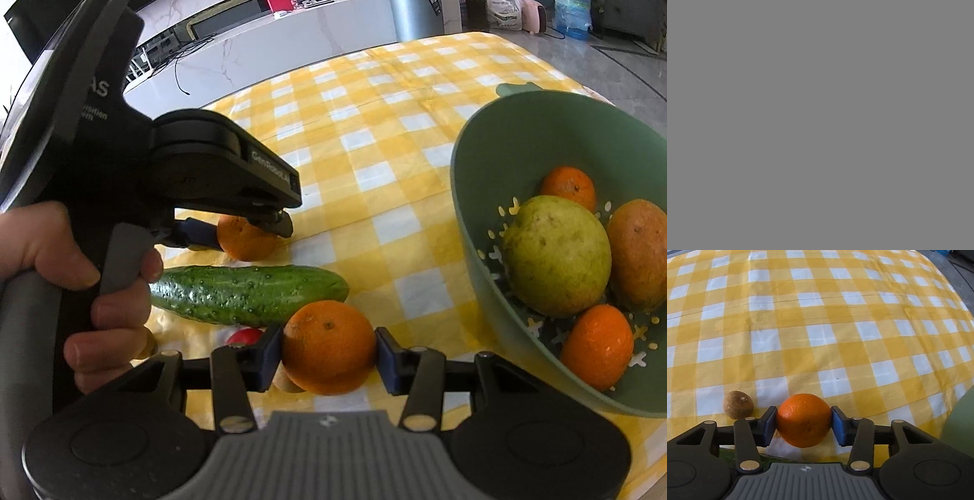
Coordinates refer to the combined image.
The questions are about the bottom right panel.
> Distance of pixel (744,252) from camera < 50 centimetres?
yep
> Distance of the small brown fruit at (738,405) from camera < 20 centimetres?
yep
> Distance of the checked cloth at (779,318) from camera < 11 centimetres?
nope
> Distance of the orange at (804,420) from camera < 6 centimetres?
nope
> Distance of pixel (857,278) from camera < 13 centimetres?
nope
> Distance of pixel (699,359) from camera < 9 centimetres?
nope
